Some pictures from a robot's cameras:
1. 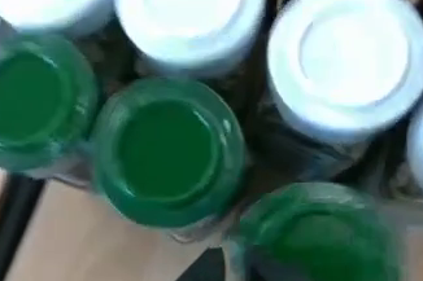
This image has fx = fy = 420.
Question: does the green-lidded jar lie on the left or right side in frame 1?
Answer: Right.

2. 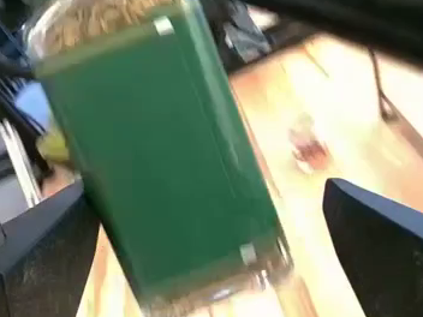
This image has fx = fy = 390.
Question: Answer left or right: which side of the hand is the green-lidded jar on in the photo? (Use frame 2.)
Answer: Left.

